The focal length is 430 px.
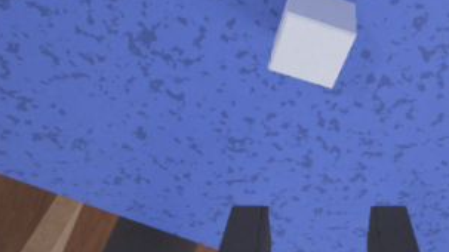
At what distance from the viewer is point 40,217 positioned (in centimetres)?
164.2

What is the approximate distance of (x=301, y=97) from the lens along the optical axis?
0.276 m

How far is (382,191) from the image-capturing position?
322 mm

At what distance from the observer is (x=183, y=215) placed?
1.277ft

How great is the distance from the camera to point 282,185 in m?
0.340

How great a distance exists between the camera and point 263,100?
0.935 ft

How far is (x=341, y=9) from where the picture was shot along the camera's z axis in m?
0.214

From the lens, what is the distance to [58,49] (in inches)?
11.52

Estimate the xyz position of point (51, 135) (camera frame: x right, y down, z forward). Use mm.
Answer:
(-119, 5, 350)

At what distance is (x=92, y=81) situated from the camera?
11.99 inches
